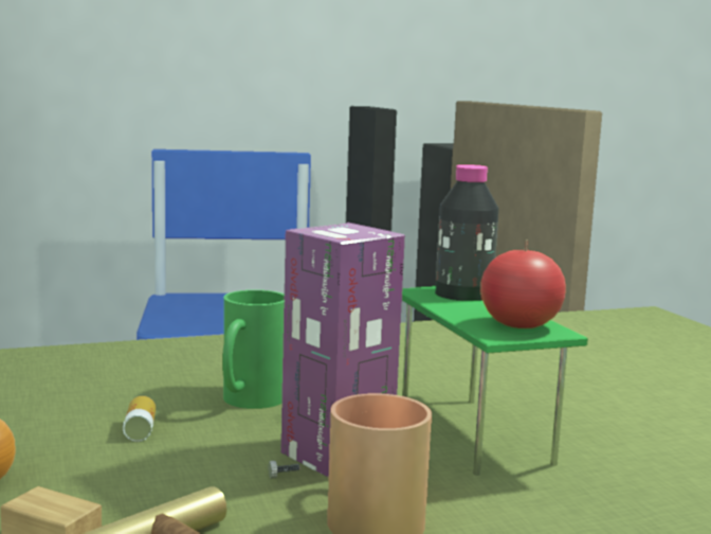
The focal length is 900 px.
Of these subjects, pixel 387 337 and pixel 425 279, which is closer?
pixel 387 337

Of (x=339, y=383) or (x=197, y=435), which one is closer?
(x=339, y=383)

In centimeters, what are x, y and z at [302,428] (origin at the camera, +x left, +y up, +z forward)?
(4.7, -14.1, 78.7)

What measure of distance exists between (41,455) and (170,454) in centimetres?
11.2

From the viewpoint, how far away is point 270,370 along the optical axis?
3.006ft

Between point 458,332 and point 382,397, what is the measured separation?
11.6 centimetres

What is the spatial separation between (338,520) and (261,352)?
0.27m

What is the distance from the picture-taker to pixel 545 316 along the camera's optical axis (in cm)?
76.9

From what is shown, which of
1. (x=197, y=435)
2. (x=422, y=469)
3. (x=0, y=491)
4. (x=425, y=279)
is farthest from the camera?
(x=425, y=279)

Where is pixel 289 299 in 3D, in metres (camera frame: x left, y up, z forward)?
(0.057, -0.028, 0.779)

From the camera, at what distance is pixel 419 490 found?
663 mm

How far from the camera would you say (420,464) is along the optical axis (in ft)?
2.16

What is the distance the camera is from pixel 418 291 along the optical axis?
91.5cm

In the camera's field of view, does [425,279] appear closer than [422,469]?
No

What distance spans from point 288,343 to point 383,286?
99mm

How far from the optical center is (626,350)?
1.18 m

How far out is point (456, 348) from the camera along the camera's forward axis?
1157 millimetres

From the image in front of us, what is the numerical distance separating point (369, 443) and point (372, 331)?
0.470ft

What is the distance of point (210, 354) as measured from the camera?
109.2cm

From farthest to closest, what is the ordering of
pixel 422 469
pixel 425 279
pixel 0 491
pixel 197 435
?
pixel 425 279, pixel 197 435, pixel 0 491, pixel 422 469

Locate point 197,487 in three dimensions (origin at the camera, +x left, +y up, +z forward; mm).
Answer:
(130, -182, 740)

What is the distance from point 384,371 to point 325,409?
6.3 centimetres

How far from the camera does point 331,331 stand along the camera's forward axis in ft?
2.44
